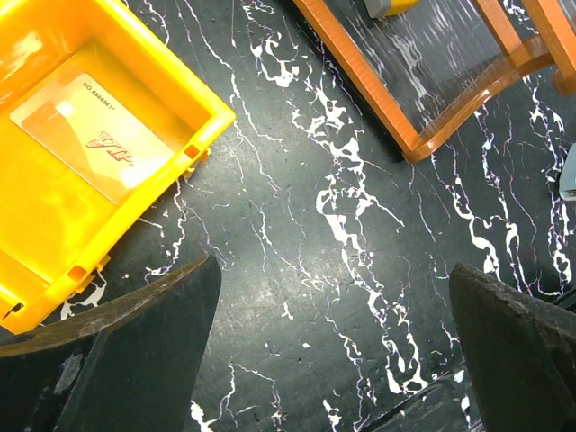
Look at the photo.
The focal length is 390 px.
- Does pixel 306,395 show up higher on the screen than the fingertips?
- No.
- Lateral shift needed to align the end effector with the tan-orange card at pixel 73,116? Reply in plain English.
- Best guess: 178 millimetres to the left.
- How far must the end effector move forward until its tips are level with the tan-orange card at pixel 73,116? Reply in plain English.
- 140 millimetres forward.
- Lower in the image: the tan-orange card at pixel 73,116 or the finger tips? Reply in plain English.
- The finger tips are lower in the image.
